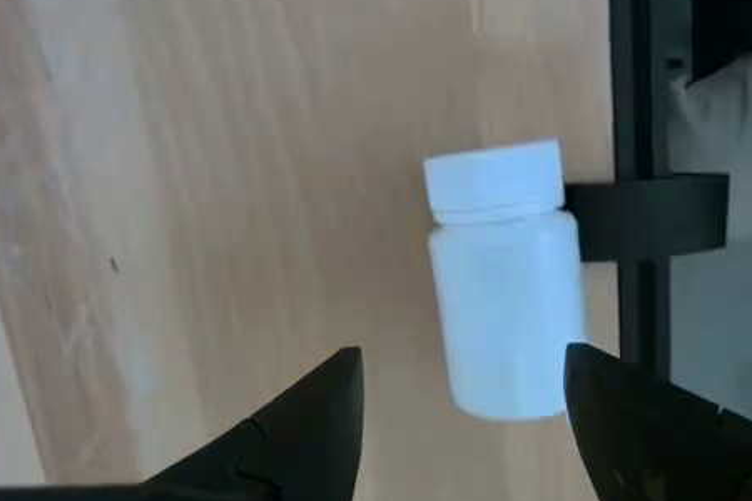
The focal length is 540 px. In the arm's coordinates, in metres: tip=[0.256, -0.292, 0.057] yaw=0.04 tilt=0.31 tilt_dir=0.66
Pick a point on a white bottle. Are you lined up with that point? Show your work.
White bottle: at (503, 251)
Spot straight below the gripper: (396, 297)
Error right in the picture ~ 0.019 m
Error up in the picture ~ 0.019 m
Picture right, in the arm's axes = (cos(yaw), sin(yaw)) = (cos(0.04), sin(0.04)) = (0.999, 0.040)
Picture up, in the arm's axes = (-sin(yaw), cos(yaw)) = (-0.040, 0.999)
Move = error right * picture right + error up * picture up = 0.019 * (0.999, 0.040) + 0.019 * (-0.040, 0.999) = (0.018, 0.020) m
Target = tip + move = (0.256, -0.292) + (0.018, 0.020) = (0.274, -0.272) m
Distance to move = sqrt(0.018**2 + 0.020**2) = 0.027 m
Lined up (within 0.02 m)? 0.027 >= 0.02, so no
